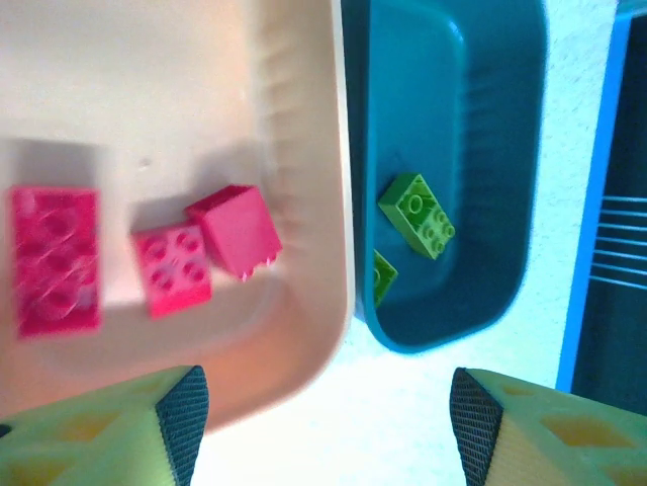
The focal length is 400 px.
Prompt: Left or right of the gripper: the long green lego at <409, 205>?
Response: Right.

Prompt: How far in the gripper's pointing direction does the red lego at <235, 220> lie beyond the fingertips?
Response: 112 mm.

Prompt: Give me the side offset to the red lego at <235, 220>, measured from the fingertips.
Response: Left 48 mm.

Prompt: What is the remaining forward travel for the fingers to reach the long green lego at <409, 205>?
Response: 196 mm.

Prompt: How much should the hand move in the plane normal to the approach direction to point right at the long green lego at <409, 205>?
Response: Right 57 mm; down 31 mm.

